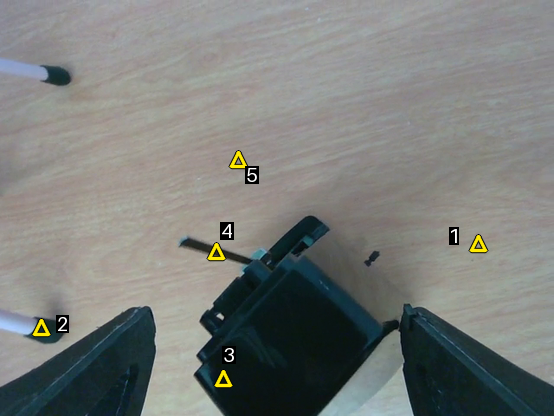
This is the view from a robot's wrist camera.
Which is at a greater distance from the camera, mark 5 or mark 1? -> mark 5
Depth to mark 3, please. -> 0.08 m
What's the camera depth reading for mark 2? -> 0.28 m
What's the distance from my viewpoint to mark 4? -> 0.29 m
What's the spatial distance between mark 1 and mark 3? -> 0.23 m
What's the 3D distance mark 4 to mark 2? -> 0.16 m
